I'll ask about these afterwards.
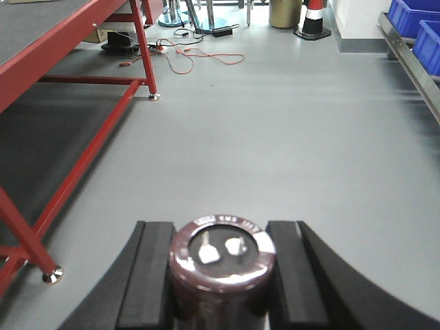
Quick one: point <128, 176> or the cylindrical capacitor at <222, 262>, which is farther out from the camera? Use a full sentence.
Between the cylindrical capacitor at <222, 262> and point <128, 176>, the one lying at greater depth is point <128, 176>.
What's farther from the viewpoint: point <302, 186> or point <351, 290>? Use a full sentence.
In terms of distance to the camera, between point <302, 186> and point <351, 290> the larger belongs to point <302, 186>.
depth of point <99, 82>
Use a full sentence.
The distance from the camera to point <99, 82> is 2.21 meters.
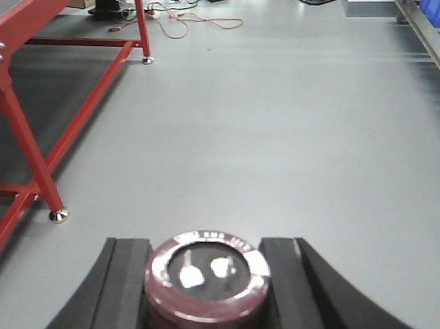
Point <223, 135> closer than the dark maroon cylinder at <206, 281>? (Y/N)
N.
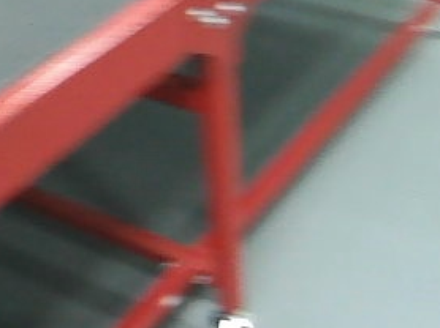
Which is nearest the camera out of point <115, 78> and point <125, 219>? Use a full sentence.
Weighing point <115, 78> against point <125, 219> for camera distance, the nearer is point <115, 78>.
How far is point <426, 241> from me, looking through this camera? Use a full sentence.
The estimated depth of point <426, 241> from the camera is 1.69 meters.
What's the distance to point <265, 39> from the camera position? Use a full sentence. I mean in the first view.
From where the picture was taken, point <265, 39> is about 2.92 meters away.
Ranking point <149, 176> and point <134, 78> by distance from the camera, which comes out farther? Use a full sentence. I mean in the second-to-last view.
Between point <149, 176> and point <134, 78>, the one lying at greater depth is point <134, 78>.
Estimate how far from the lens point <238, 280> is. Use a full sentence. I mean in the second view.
Relative to the camera, point <238, 280> sits at a depth of 0.10 meters.
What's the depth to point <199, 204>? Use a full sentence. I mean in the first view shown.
Point <199, 204> lies at roughly 1.56 meters from the camera.
